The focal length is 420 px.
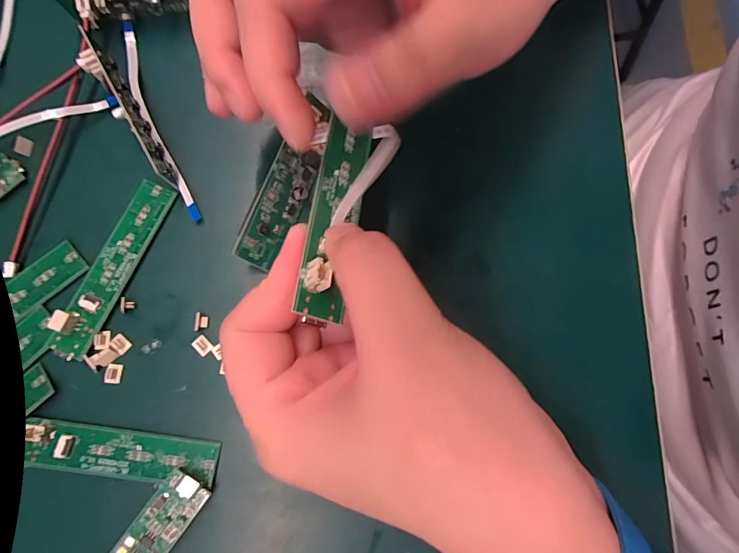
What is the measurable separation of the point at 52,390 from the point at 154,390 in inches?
1.56

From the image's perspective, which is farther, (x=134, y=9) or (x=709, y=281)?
(x=134, y=9)

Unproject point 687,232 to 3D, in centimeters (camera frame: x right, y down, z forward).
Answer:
(14.2, -2.0, 18.9)

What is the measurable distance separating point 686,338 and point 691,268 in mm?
32

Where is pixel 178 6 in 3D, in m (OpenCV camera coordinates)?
(-0.097, -0.138, 0.216)

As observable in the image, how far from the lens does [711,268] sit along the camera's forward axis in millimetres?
172

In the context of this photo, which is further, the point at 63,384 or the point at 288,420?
the point at 63,384

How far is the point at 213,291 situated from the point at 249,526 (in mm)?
98

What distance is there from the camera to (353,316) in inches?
4.35

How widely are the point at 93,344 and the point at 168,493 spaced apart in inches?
2.79

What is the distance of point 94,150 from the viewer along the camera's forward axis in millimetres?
200

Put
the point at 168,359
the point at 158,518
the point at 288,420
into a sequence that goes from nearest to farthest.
the point at 288,420, the point at 158,518, the point at 168,359

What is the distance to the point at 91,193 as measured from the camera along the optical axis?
7.75 inches

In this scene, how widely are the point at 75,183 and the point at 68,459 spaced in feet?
0.40

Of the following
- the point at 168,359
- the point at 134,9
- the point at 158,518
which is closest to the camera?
the point at 158,518

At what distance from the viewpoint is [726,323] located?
0.16 metres

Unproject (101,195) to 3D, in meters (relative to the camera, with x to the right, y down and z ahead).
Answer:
(-0.125, -0.038, 0.197)

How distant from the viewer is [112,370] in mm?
180

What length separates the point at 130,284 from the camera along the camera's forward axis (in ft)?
0.61

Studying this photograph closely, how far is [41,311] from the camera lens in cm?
18.3

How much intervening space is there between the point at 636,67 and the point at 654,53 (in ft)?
0.06

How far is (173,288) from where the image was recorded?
18.9 centimetres

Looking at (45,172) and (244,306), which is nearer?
(244,306)
